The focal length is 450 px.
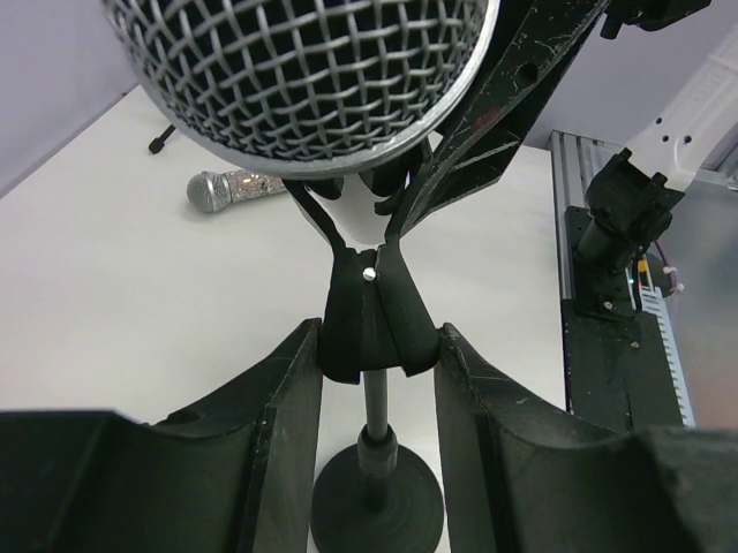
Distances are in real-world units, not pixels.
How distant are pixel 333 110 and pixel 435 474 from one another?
37.1cm

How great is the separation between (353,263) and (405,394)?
33.0 centimetres

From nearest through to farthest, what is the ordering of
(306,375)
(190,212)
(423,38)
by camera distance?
1. (423,38)
2. (306,375)
3. (190,212)

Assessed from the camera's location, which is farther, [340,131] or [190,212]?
[190,212]

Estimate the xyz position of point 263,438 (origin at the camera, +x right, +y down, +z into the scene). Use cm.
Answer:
(-1.7, 2.5, 7.0)

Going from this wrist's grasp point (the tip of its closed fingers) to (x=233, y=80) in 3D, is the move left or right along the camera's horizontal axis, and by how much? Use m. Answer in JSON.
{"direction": "left", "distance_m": 0.029}

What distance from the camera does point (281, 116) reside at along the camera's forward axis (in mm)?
97

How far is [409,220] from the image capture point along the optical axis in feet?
0.604

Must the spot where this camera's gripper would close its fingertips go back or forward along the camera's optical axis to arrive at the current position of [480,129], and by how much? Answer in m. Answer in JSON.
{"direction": "forward", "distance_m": 0.022}

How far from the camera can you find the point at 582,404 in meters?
0.452

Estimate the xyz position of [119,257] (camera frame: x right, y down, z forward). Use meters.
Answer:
(-0.294, -0.023, 0.514)

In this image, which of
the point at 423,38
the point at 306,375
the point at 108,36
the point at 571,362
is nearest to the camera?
the point at 423,38

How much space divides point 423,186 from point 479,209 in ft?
1.591

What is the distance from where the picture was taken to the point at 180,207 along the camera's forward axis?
1.892 feet

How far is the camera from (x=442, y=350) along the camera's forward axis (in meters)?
0.124

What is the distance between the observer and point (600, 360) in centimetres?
49.0

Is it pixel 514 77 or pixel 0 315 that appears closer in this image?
pixel 514 77

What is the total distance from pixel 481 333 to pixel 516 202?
25.0cm

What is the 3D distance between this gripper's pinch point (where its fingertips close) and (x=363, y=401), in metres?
0.304

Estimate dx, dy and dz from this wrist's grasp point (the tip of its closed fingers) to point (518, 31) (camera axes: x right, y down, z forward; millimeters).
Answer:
(50, -107, 11)

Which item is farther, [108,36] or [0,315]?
[108,36]

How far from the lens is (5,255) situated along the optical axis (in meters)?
0.499

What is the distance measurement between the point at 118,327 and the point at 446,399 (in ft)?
1.461

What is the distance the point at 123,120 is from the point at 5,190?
19.2 centimetres

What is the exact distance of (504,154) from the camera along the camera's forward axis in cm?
21.1

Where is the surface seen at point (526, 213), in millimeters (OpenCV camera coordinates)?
(218, -91, 646)

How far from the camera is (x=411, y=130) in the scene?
110 millimetres
